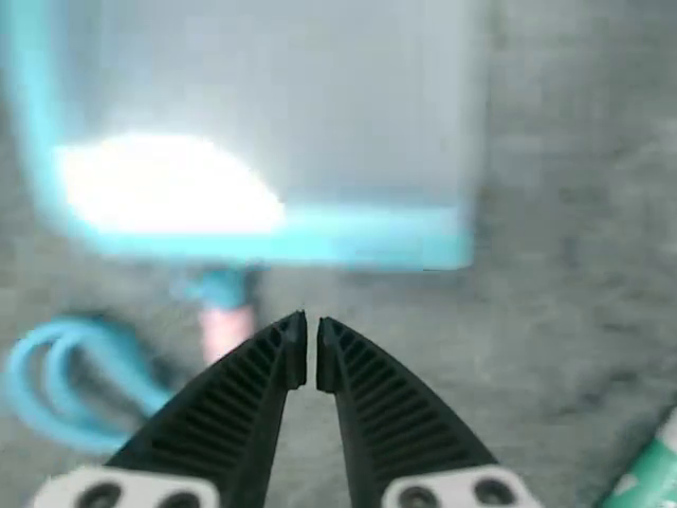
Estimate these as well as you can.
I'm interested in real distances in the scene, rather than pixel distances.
Input: Report the point-to-point distance between point (455, 147) and point (447, 429). A rough figure will do.
Output: about 101 mm
Input: Does point (249, 433) lie farther from the camera than point (523, 188)? Answer yes or no.
Output: no
Input: What depth would a depth sensor at the camera report for point (151, 82)? A rough figure will do.
Output: about 152 mm
